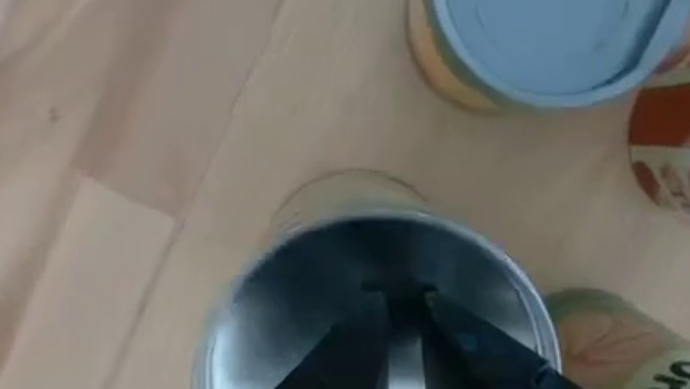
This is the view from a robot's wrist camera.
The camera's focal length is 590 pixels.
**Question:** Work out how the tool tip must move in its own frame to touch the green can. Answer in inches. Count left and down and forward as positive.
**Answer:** -2.4, +1.3, +1.3

